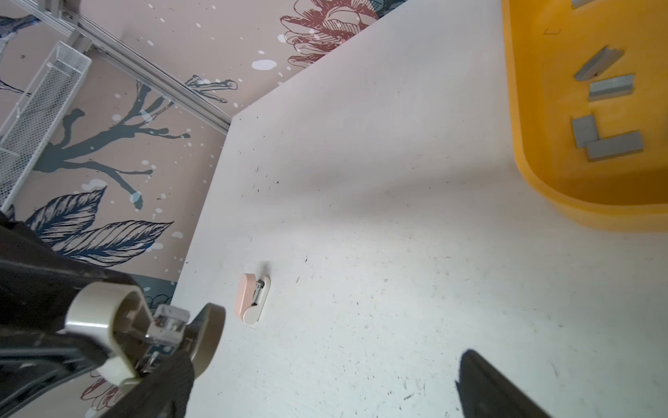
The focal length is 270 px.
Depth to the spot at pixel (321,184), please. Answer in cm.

40.9 cm

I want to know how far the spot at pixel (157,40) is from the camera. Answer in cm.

61.7 cm

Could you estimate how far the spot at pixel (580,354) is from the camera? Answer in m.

0.178 m

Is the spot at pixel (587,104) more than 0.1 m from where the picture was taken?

yes

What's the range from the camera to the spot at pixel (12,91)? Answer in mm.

516 mm

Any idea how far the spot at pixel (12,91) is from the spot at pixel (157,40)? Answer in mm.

291 mm

